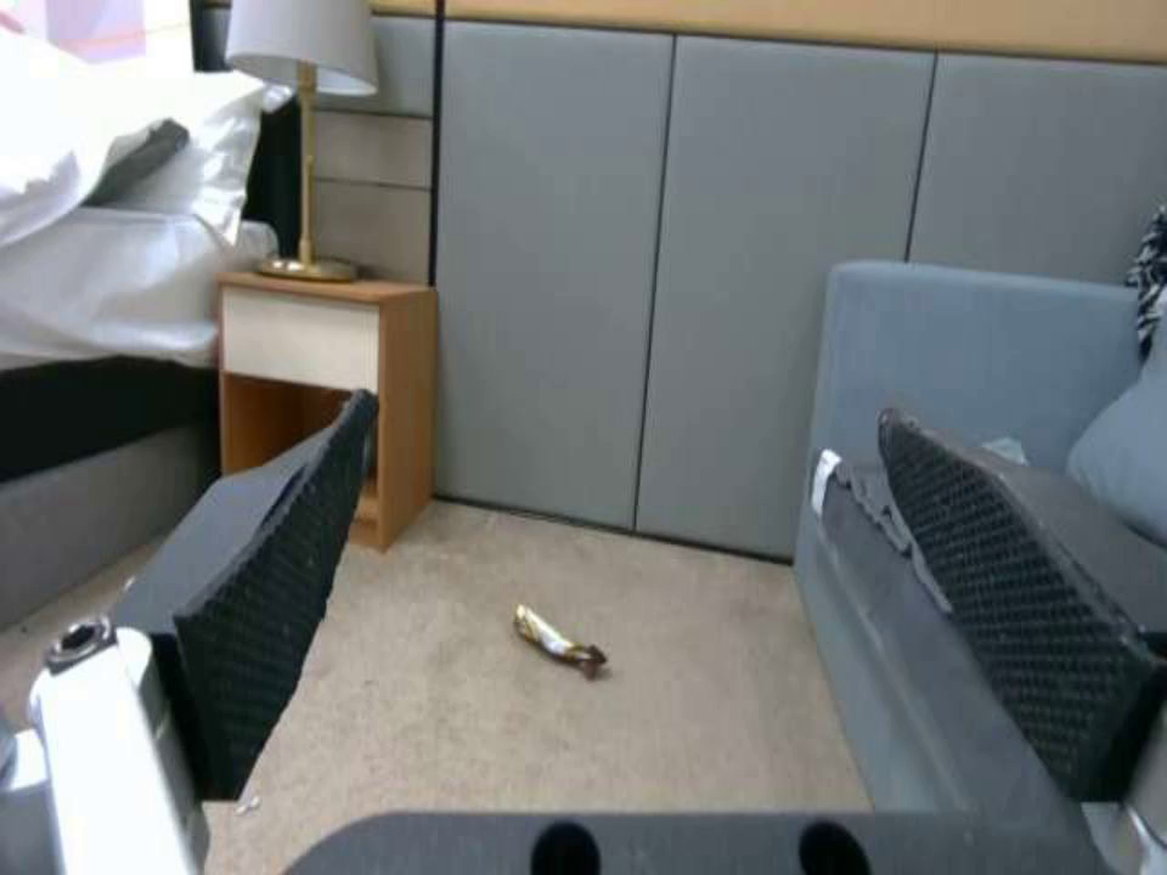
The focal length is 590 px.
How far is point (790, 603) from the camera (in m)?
1.296
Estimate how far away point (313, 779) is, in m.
0.744
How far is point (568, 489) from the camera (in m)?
1.537
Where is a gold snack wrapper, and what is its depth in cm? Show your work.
Position in the image: (533, 627)
Opposite edges: (514, 616), (600, 666)
Span in the image = √((600 - 514)² + (666 - 616)²) = 99 px
Actual span ≈ 17.4 cm
Distance = focal length × actual span / span in the image = 590 × 17.4 / 99 = 103.7 cm
